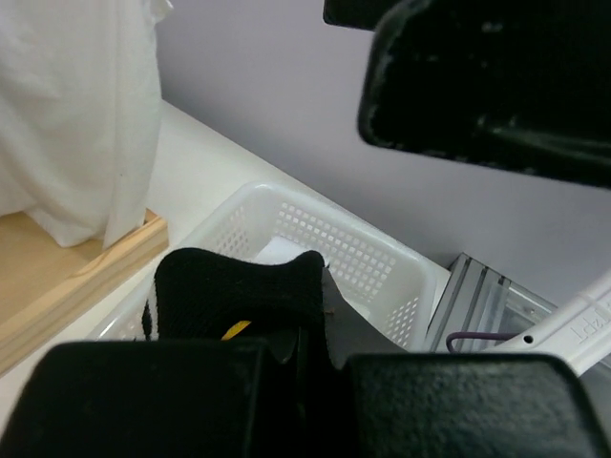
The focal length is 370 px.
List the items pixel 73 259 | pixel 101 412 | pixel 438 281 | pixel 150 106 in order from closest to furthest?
pixel 101 412
pixel 150 106
pixel 73 259
pixel 438 281

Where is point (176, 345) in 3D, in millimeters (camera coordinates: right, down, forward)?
(-13, 11, 35)

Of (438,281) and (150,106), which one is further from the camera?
(438,281)

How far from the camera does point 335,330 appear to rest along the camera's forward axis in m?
0.09

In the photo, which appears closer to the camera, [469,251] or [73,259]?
[73,259]

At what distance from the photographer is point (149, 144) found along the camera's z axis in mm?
363

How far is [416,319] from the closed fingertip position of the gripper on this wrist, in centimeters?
28.7

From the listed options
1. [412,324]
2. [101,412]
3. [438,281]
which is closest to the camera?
[101,412]

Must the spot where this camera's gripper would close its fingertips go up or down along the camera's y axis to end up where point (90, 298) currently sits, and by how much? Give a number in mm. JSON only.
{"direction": "down", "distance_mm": 59}

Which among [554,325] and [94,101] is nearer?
[554,325]

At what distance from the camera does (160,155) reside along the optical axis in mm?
628

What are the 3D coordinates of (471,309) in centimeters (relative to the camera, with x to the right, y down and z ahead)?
(24.0, 12.0, 55.5)

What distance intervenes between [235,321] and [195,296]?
19 mm

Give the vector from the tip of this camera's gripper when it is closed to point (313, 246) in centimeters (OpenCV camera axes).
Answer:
(0.3, 0.4, 34.9)

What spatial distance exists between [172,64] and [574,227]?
74.2 cm

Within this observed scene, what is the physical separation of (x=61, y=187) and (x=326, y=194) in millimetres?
425

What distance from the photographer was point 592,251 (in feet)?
1.70

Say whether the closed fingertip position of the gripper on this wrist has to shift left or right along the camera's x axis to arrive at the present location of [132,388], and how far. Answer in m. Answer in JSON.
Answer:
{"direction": "left", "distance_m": 0.016}

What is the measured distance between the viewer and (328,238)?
0.48 m

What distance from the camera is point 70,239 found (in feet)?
1.52

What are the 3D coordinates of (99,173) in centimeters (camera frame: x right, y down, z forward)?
(-22.6, -6.0, 39.6)

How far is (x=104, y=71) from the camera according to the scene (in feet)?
1.04

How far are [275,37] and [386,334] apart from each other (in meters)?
0.47

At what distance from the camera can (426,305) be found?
0.41 metres

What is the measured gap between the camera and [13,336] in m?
0.35

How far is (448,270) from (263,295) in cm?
60.2
